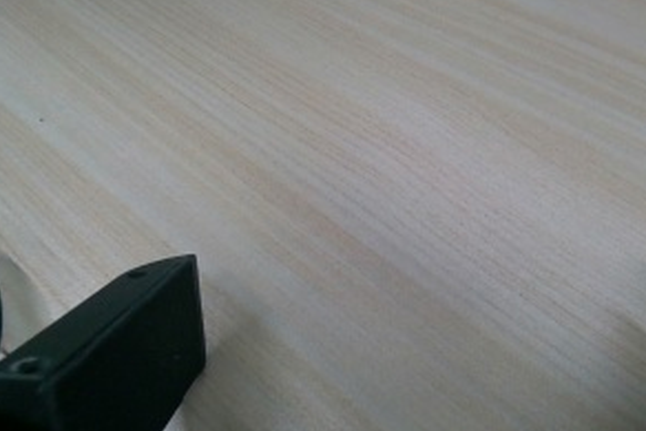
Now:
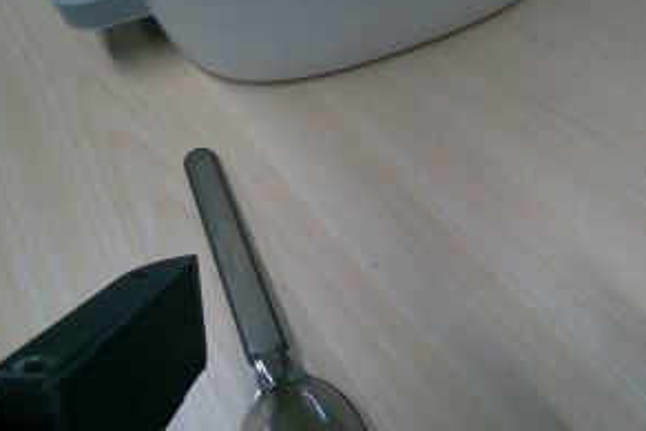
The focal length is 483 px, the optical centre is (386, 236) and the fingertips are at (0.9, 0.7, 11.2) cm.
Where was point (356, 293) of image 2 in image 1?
[16, 149]
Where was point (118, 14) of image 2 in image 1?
out of view
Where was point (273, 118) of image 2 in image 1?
out of view
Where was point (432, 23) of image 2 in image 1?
out of view
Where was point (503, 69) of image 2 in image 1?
out of view
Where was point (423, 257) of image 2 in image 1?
[101, 102]
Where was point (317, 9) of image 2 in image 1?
out of view
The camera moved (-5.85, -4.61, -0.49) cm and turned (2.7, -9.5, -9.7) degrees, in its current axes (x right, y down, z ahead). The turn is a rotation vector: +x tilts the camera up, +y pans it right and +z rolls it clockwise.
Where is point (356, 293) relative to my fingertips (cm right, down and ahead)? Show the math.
Same point in image 1: (16, 149)
Lens distortion: small
Without the rotation = (16, 149) rotated by (-2.7, 9.5, 9.7) degrees = (147, 132)
Shift in x = 147 − 356 = -209 px
Pixels from centre = 147 − 386 = -239 px
Depth = (focal length × move right − pixels from centre × move ahead) ÷ shift = (483 × (-5.85) − (-239) × (-0.49)) ÷ (-209) = (-2825.55 − 117.11) ÷ (-209) = -2942.66 ÷ (-209) = 14.1 cm
Right of the camera = (x − centre x) × depth ÷ focal length = (356 − 386) × 14.1 ÷ 483 = -0.9 cm
Down from the camera = (y − centre y) × depth ÷ focal length = (293 − 236) × 14.1 ÷ 483 = 1.7 cm
Offset = (right, down, depth) − fingertips = (-0.9, 1.7, 14.1) − (0.9, 0.7, 11.2) = (-1.8, 1.0, 2.9) cm
Between the fingers? no
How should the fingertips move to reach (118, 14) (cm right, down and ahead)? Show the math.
Same point in image 1: out of view, so can't triangulate
Depth ≈ 17.6 cm
Right of the camera ≈ -9.9 cm
Down from the camera ≈ -8.2 cm
Offset = (right, down, depth) − fingertips = (-9.9, -8.2, 17.6) − (0.9, 0.7, 11.2) = (-10.8, -8.9, 6.4) cm
Between the fingers? no
